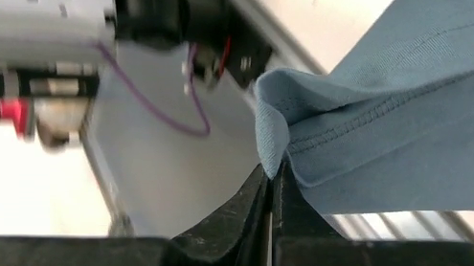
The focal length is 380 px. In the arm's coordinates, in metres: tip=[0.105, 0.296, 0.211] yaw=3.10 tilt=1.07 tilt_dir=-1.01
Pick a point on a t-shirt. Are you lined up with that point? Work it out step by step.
T-shirt: pixel (453, 88)
Spot straight below the gripper: (317, 163)
Gap right in the picture: about 0.017 m
Gap up in the picture: about 0.035 m
Picture right, in the arm's axes = (cos(yaw), sin(yaw)) = (cos(3.10), sin(3.10)) = (-0.999, 0.042)
Picture up, in the arm's axes = (-sin(yaw), cos(yaw)) = (-0.042, -0.999)
Move = gap right * picture right + gap up * picture up = 0.017 * (-0.999, 0.042) + 0.035 * (-0.042, -0.999) = (-0.018, -0.034) m
Goal = tip + move = (0.105, 0.296) + (-0.018, -0.034) = (0.087, 0.262) m
Length of the move = sqrt((-0.018)^2 + (-0.034)^2) = 0.038 m
Lined up (within 0.02 m)? 0.038 >= 0.02, so no
